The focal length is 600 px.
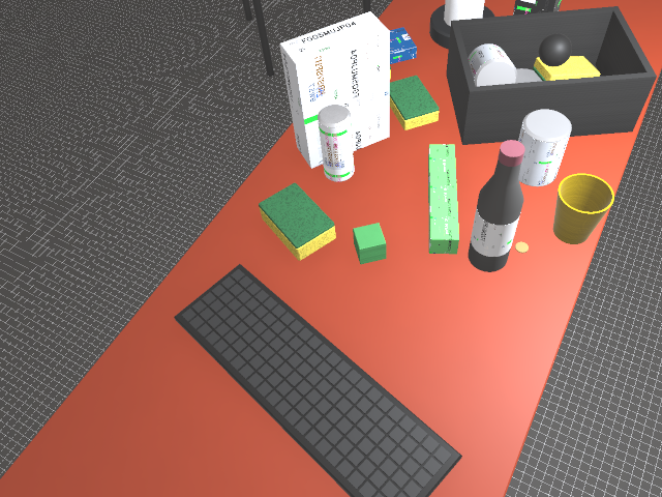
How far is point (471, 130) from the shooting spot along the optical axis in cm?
104.8

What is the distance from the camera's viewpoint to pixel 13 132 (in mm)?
2126

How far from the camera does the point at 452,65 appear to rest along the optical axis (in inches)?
43.95

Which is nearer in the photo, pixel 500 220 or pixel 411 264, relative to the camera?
pixel 500 220

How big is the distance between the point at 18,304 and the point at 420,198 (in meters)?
1.256

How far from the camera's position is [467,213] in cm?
98.2

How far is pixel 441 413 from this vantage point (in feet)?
2.589

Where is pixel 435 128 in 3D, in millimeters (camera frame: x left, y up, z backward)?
(-194, 220, -1105)

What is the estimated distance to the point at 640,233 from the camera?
5.462 feet

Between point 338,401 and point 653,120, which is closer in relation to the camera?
point 338,401

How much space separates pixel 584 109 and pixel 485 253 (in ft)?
1.137

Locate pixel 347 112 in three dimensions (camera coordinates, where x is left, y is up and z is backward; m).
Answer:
(-0.025, 0.216, -0.951)

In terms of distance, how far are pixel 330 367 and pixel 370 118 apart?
453 millimetres

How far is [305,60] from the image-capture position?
895 mm

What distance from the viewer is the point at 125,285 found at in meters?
1.696

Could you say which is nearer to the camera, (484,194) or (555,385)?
(484,194)

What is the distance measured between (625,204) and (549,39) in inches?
33.69
